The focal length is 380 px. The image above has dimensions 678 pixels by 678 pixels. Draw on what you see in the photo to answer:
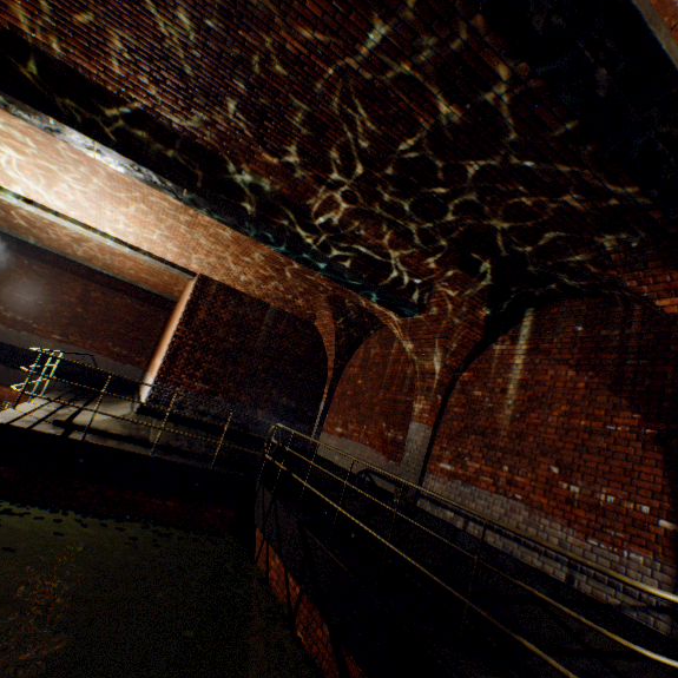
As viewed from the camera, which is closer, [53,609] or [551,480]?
[551,480]

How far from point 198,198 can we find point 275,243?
4.51 ft

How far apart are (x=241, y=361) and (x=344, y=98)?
8172 mm

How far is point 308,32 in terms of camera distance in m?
3.20

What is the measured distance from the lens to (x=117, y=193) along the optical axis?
781 cm

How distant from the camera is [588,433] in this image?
522 cm

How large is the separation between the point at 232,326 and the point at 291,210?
18.5ft

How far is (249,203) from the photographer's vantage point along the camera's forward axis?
19.3 ft

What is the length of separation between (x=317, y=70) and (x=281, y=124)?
0.98 metres

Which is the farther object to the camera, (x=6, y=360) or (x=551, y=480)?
(x=6, y=360)

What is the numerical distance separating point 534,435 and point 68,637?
29.3ft

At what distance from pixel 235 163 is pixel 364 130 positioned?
2034 millimetres

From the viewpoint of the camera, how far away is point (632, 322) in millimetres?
5285

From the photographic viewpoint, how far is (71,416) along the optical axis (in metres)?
8.21

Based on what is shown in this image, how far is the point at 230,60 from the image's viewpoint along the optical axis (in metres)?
3.79

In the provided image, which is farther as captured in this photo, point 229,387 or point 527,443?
point 229,387

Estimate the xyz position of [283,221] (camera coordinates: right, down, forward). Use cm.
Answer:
(-90, -190, 609)

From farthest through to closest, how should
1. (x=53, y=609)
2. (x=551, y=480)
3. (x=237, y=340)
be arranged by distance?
(x=237, y=340)
(x=53, y=609)
(x=551, y=480)

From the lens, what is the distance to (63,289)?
17.1 meters

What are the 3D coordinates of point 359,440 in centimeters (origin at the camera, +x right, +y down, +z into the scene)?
(52, 263, 979)

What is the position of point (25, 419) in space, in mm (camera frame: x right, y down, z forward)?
(-6017, 1537, 7239)

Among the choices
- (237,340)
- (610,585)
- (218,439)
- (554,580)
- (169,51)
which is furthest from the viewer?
(237,340)

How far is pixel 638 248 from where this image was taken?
418 cm
